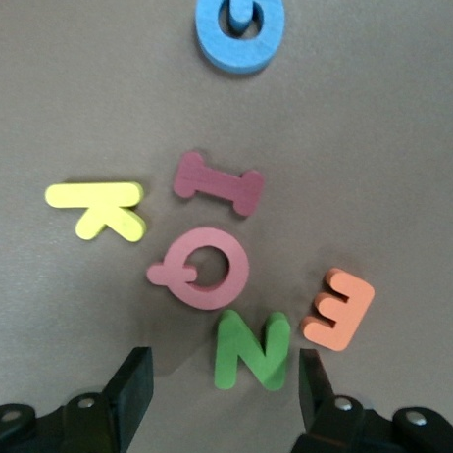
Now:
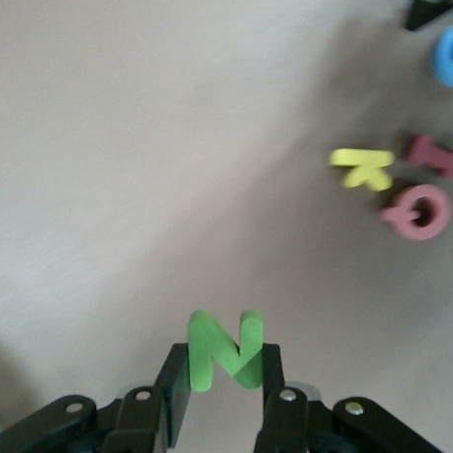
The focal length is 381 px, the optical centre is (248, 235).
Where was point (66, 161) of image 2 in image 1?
out of view
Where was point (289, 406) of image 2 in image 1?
on the gripper
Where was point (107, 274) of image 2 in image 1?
out of view
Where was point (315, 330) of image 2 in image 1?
hidden
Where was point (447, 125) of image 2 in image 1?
[239, 133]
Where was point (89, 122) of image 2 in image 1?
out of view
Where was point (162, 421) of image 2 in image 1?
on the gripper
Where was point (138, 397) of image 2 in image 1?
on the gripper
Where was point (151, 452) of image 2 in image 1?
on the gripper
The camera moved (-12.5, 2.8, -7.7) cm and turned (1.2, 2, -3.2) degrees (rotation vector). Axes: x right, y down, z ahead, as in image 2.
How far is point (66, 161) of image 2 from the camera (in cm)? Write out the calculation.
Match in image 1: out of view, so can't triangulate
Depth by eye ~ 20.1 cm
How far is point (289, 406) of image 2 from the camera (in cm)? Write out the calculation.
Match in image 1: it moves with the camera, so can't triangulate
Depth by eye ~ 11.2 cm
